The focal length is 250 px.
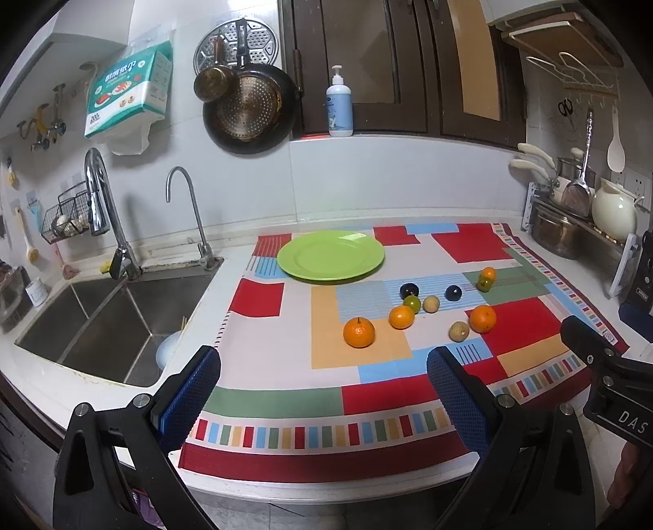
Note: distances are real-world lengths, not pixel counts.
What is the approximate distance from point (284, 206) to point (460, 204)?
0.477 meters

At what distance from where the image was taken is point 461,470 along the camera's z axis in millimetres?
152

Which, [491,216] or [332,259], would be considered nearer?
[332,259]

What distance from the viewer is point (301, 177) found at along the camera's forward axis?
0.560 m

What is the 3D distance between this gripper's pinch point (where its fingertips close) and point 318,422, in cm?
14.6

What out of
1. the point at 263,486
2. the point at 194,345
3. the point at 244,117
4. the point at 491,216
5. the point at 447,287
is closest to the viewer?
the point at 263,486

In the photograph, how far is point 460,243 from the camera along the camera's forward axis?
0.545 meters

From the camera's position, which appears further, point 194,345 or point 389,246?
point 389,246

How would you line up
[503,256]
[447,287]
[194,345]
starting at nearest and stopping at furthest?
[194,345]
[447,287]
[503,256]

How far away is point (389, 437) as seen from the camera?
0.656 ft

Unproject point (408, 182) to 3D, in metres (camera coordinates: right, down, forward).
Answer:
(0.211, -0.237, 0.570)

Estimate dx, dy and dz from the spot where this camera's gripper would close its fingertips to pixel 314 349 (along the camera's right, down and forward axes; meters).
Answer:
(-0.011, 0.059, 0.181)

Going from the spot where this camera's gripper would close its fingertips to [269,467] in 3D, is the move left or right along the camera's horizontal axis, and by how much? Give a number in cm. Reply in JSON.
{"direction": "left", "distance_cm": 5.0}

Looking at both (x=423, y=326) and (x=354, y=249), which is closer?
(x=423, y=326)

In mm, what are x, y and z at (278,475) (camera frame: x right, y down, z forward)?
(-41, 181, 172)

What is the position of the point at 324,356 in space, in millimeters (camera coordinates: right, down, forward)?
(1, 99, 301)

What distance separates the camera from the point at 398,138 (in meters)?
0.512

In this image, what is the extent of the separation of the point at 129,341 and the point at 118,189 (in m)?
0.444

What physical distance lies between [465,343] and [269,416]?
0.262 meters

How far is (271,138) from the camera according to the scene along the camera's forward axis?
48.1 cm

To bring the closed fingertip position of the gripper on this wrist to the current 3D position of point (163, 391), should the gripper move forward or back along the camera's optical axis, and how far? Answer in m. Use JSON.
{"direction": "back", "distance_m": 0.063}

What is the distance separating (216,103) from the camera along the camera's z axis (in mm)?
410

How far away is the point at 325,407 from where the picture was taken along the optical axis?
0.238 metres

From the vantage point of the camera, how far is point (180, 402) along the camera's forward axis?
0.068m

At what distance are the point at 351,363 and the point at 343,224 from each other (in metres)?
0.397

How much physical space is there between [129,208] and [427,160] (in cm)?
83.6

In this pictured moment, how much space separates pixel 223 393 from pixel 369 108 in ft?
2.200
